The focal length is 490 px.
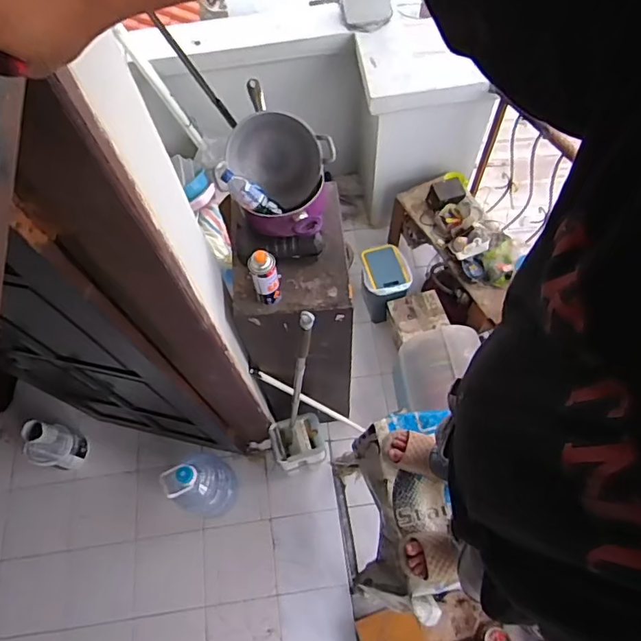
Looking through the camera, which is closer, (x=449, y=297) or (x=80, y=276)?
(x=80, y=276)

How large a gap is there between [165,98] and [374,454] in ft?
5.87

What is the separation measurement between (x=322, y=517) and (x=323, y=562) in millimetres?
178

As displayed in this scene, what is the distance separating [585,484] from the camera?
0.871ft

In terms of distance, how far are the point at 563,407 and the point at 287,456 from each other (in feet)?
5.67

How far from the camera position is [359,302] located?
2.64 m

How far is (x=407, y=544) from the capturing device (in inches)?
47.31

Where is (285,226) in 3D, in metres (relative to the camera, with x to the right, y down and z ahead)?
(-0.090, -0.240, 1.246)

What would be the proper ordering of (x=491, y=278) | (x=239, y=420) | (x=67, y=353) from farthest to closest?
(x=491, y=278)
(x=239, y=420)
(x=67, y=353)

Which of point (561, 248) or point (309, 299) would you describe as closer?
point (561, 248)

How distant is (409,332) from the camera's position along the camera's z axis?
7.428ft

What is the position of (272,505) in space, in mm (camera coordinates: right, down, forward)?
(-209, 797, 2113)

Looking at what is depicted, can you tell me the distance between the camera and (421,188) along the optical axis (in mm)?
2435

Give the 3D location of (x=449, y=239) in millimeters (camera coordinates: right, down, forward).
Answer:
(608, -384, 2315)

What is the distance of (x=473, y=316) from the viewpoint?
7.601 feet

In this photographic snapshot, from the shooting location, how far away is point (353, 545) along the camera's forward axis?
1936mm

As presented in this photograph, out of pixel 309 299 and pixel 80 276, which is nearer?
pixel 80 276

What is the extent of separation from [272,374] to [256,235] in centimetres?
55.4

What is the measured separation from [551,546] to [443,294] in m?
2.19

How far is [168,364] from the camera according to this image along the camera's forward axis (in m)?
1.22

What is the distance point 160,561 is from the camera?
2020mm

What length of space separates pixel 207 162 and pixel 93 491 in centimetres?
161.8

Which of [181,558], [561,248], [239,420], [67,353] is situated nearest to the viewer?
[561,248]
